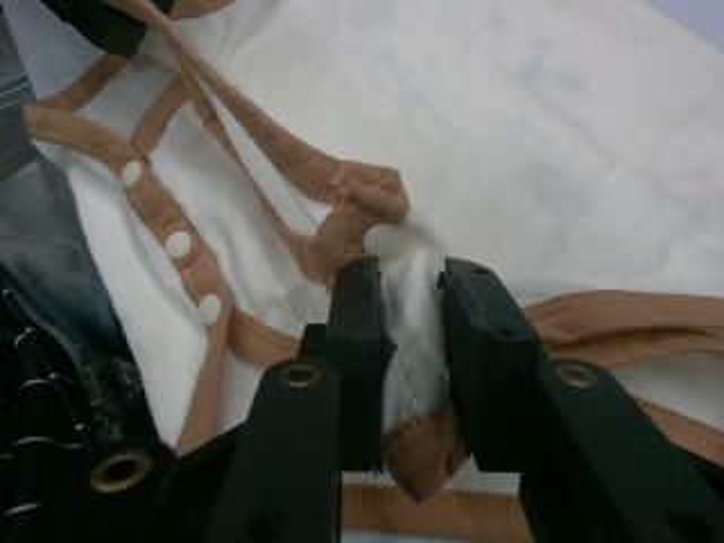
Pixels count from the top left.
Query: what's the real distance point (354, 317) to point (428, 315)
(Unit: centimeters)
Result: Looks like 2.1 cm.
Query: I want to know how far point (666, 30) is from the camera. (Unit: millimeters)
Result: Depth: 183 mm.
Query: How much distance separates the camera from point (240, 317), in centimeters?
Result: Looks like 14.6 cm.
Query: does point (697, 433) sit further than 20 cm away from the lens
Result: no
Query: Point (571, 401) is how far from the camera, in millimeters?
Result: The depth is 63 mm.
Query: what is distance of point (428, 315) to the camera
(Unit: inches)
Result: About 3.7 in from the camera.
